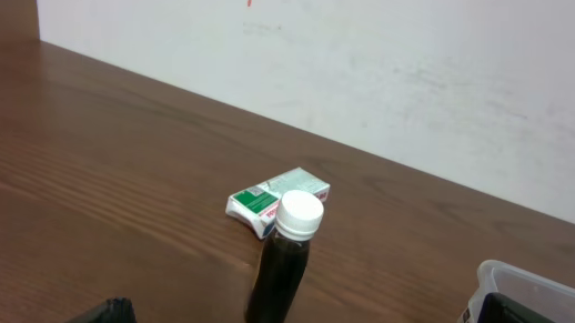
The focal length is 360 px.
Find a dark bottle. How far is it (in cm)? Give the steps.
Location: (300, 211)
Endpoints: (261, 255), (304, 269)
Size in the image = √((304 - 261)² + (269 - 255)²) = 45 px
True size ≈ 3.1 cm
Depth = focal length × true size / size in the image = 360 × 3.1 / 45 = 24.8 cm
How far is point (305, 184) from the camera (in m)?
0.416
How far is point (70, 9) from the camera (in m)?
0.597
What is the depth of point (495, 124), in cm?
55.7
